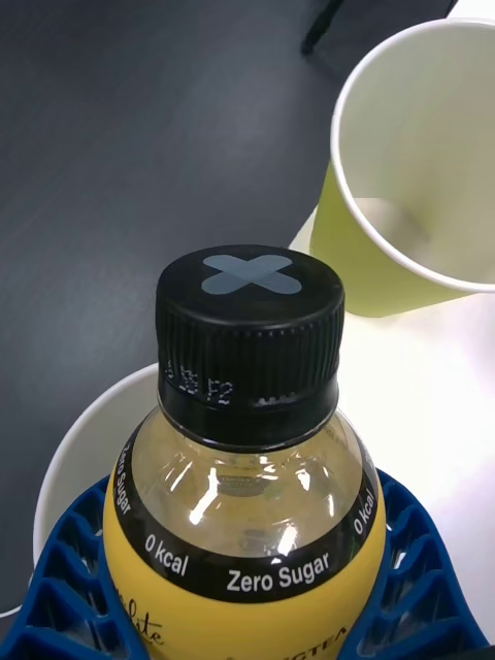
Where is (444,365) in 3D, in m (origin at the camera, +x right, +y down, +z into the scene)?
(0.243, 0.041, 0.492)

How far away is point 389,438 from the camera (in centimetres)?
47.5

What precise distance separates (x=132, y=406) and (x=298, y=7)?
4.853ft

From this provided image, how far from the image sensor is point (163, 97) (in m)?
1.190

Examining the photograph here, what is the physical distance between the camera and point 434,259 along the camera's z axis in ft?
1.649

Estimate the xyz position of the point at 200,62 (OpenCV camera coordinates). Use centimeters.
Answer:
(-13.6, -81.5, 121.4)

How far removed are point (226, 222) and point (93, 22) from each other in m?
0.843

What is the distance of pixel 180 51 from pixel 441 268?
1166 millimetres

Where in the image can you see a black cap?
[249, 326]

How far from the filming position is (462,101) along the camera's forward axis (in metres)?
0.351

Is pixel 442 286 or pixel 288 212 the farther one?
pixel 288 212

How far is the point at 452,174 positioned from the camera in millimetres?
418

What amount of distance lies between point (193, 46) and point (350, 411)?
1.258 metres

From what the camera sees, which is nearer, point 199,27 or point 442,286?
point 442,286

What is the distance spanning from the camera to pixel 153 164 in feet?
3.697

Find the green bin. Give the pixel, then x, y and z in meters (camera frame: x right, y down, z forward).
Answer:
(414,186), at (0.197, -0.171, 0.473)

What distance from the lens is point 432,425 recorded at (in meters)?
0.479

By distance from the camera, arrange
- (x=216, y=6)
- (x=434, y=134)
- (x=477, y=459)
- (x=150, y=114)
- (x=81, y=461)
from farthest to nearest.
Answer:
(x=216, y=6) > (x=150, y=114) > (x=477, y=459) > (x=434, y=134) > (x=81, y=461)

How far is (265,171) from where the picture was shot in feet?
3.646
